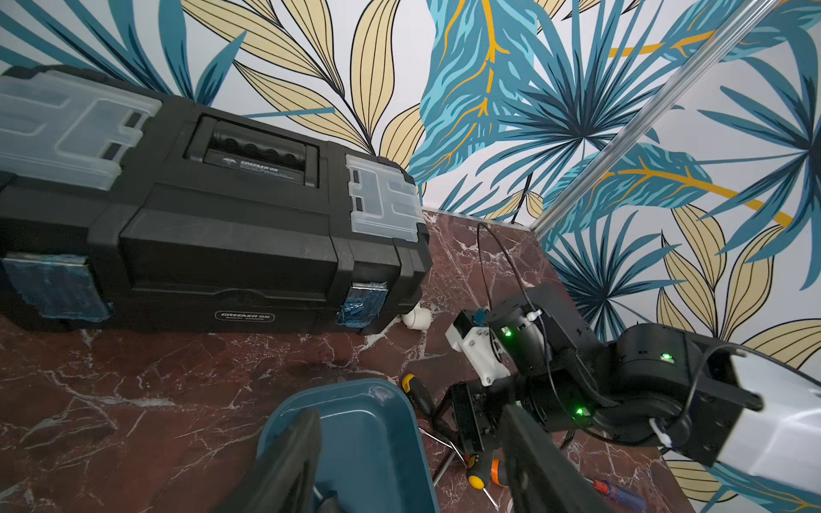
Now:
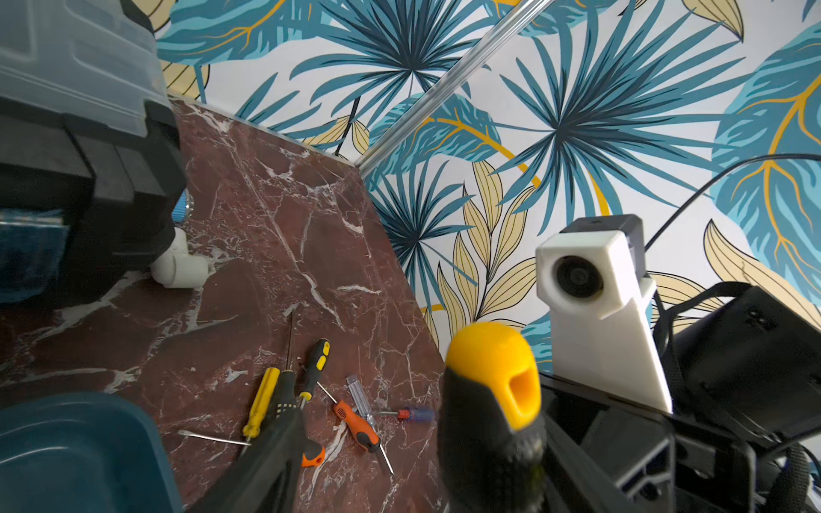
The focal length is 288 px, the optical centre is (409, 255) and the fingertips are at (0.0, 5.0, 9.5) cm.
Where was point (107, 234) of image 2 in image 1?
[399, 293]
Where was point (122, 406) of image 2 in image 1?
[399, 393]
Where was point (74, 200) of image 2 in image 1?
[392, 277]
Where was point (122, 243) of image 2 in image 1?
[403, 298]
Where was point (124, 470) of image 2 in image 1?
[395, 435]
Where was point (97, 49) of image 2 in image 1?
[399, 203]
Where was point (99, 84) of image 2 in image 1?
[401, 220]
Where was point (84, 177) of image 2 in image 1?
[398, 265]
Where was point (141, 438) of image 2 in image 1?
[407, 416]
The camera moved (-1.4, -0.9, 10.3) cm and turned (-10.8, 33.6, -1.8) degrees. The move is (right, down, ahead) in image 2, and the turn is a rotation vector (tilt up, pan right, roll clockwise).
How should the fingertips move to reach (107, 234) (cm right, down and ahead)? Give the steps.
Match in image 1: (399, 293)
Lens distortion: small
Without the rotation = (399, 293) rotated by (10.8, -33.6, 1.8) degrees = (203, 236)
Shift in x = 203 - 107 = 96 px
Pixels from centre = 203 - 409 = -206 px
Depth = (focal length × move right - pixels from centre × move ahead) / shift = (288 × (-1.4) - (-206) × 10.3) / 96 = (-403.2 - (-2121.8)) / 96 = 1718.6 / 96 = 17.9 cm
Right of the camera = (x - centre x) × depth / focal length = (107 - 409) × 17.9 / 288 = -18.8 cm
Down from the camera = (y - centre y) × depth / focal length = (234 - 255) × 17.9 / 288 = -1.3 cm
From the fingertips = (right, down, depth) - fingertips = (-18.8, -1.3, 17.9) - (0.0, 5.0, 9.5) = (-18.8, -6.3, 8.4) cm
Would closing now pinch that exact spot? no
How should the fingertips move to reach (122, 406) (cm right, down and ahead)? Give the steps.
Match in image 1: (399, 393)
Lens distortion: small
Without the rotation = (399, 393) rotated by (10.8, -33.6, 1.8) degrees = (207, 349)
Shift in x = 207 - 122 = 85 px
Pixels from centre = 207 - 409 = -202 px
Depth = (focal length × move right - pixels from centre × move ahead) / shift = (288 × (-1.4) - (-202) × 10.3) / 85 = (-403.2 - (-2080.6)) / 85 = 1677.4 / 85 = 19.7 cm
Right of the camera ≈ -19.7 cm
Down from the camera ≈ 9.8 cm
From the fingertips = (right, down, depth) - fingertips = (-19.7, 9.8, 19.7) - (0.0, 5.0, 9.5) = (-19.7, 4.8, 10.2) cm
Would closing now pinch that exact spot? no
